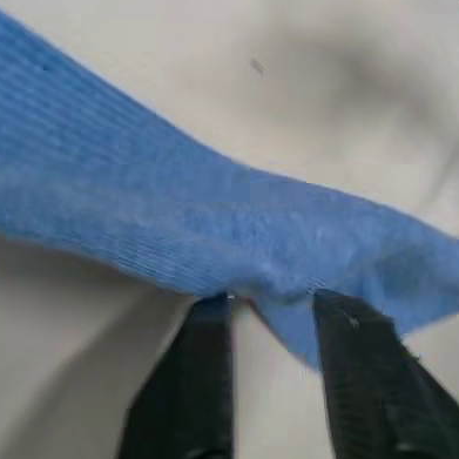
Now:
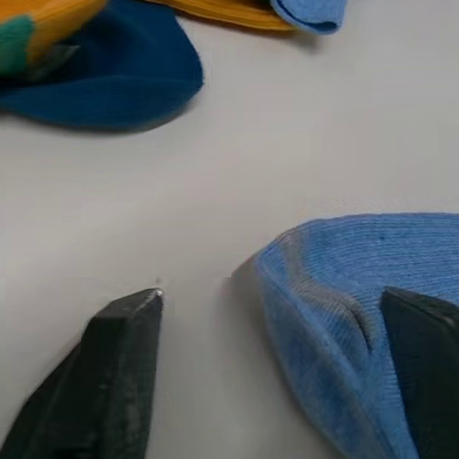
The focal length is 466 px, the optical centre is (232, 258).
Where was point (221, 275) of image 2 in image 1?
out of view
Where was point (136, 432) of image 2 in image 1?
on the gripper
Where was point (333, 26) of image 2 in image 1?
out of view
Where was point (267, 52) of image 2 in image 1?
out of view
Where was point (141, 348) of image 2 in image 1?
on the gripper
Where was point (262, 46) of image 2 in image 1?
out of view
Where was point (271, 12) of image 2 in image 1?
out of view
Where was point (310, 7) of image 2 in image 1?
out of view
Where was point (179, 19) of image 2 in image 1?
out of view
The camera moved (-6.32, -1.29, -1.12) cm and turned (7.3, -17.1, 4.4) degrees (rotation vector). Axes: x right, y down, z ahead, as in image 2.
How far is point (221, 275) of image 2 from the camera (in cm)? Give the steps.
Match in image 1: out of view, so can't triangulate
Estimated depth ~ 12.4 cm
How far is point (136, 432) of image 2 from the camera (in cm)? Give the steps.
Match in image 1: it moves with the camera, so can't triangulate
Estimated depth ~ 7.3 cm
